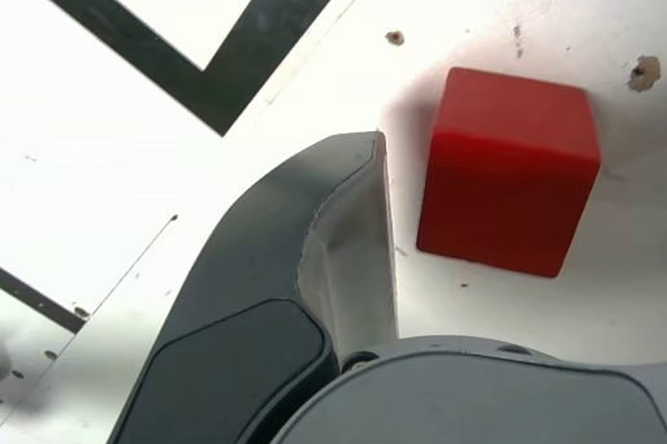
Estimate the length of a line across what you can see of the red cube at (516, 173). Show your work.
True span ≈ 3.7 cm
Edge pixels: (429, 156), (592, 188)
Apparent span = sqrt((592 - 429)^2 + (188 - 156)^2) = 166 px
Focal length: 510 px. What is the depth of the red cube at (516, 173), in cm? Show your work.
Depth = focal length * true span / apparent span = 510 * 3.7 / 166 = 11.4 cm
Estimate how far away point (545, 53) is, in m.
0.143
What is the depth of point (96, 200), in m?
0.220
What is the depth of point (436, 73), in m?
0.153
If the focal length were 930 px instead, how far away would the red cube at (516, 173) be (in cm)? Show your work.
Depth = focal length * true span / apparent span = 930 * 3.7 / 166 = 20.7 cm
